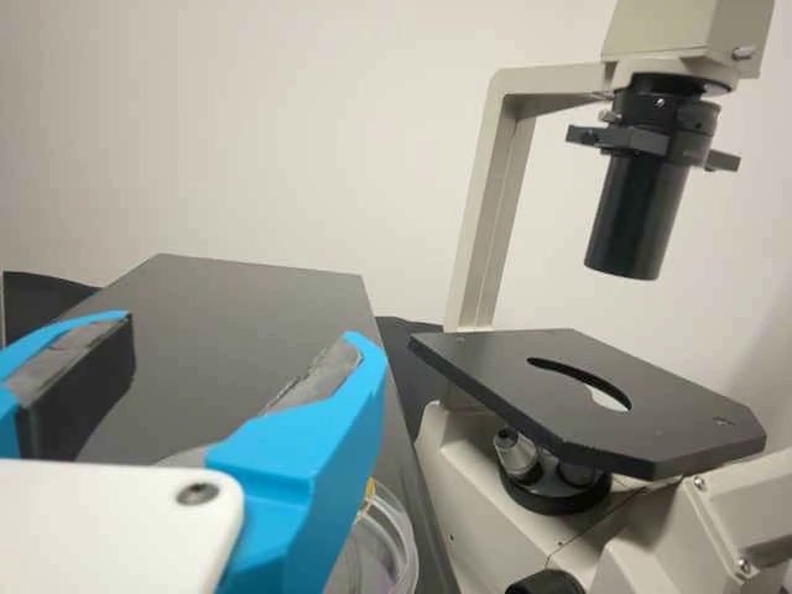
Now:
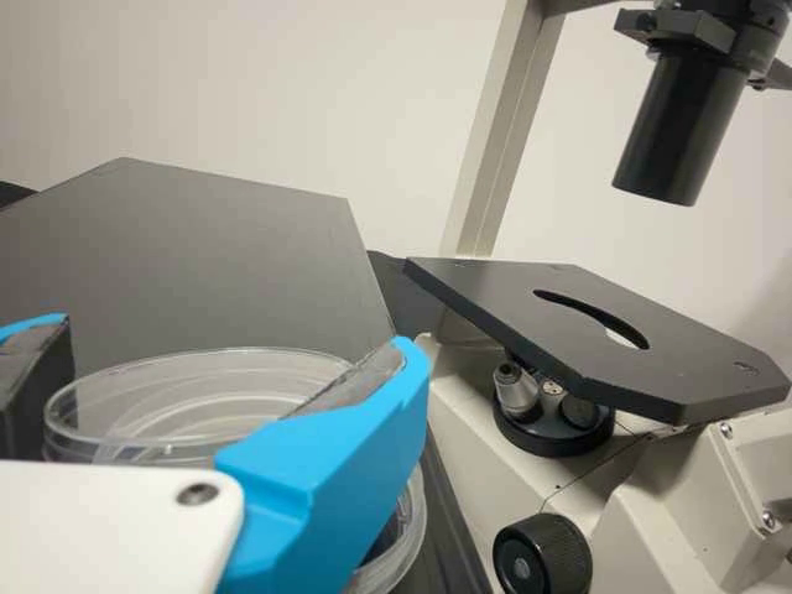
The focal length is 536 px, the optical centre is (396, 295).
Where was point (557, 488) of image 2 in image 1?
[559, 544]
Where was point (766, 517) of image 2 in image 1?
[742, 563]
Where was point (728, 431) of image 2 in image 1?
[701, 483]
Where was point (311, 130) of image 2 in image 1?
[328, 211]
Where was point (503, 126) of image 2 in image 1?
[490, 213]
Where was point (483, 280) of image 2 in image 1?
[482, 351]
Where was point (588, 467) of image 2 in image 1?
[588, 523]
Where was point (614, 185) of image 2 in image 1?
[586, 264]
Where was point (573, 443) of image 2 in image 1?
[573, 501]
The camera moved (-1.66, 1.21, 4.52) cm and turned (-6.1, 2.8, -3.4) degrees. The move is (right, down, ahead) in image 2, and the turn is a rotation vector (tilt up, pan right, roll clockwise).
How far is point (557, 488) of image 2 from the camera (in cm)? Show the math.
Match in image 1: (559, 544)
Lens distortion: small
With the camera's turn undone = (559, 544) rotated by (6.1, -2.8, 3.4) degrees = (512, 483)
Parallax in x = 512 − 557 = -45 px
Pixels from centre = 512 − 396 = 116 px
Depth = (focal length × move right − pixels from centre × move ahead) ÷ parallax = (536 × (-1.66) − 116 × 4.52) ÷ (-45) = (-889.76 − 524.32) ÷ (-45) = -1414.08 ÷ (-45) = 31.4 cm
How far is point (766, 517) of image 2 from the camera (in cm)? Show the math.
Match in image 1: (742, 563)
Lens distortion: small
With the camera's turn undone = (742, 563) rotated by (6.1, -2.8, 3.4) degrees = (678, 506)
Parallax in x = 678 − 766 = -88 px
Pixels from centre = 678 − 396 = 282 px
Depth = (focal length × move right − pixels from centre × move ahead) ÷ parallax = (536 × (-1.66) − 282 × 4.52) ÷ (-88) = (-889.76 − 1274.64) ÷ (-88) = -2164.4 ÷ (-88) = 24.6 cm
